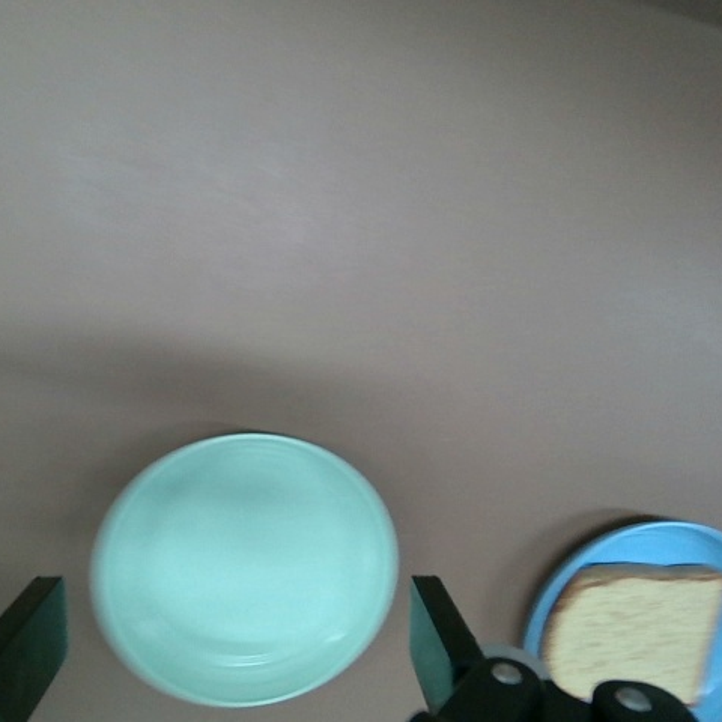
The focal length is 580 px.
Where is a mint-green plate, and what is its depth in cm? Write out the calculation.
Location: (244, 560)
Edges: (92, 570), (396, 570)
Apparent size = 396 − 92 = 304 px
Real size ≈ 21.4 cm
Depth = focal length × real size ÷ apparent size = 580 × 21.4 ÷ 304 = 40.8 cm
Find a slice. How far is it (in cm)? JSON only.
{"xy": [638, 623], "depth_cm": 43.4}
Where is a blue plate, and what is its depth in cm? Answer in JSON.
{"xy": [658, 542], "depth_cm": 44.4}
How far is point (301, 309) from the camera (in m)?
0.39
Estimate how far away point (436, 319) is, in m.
0.40
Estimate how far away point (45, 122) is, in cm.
35.2
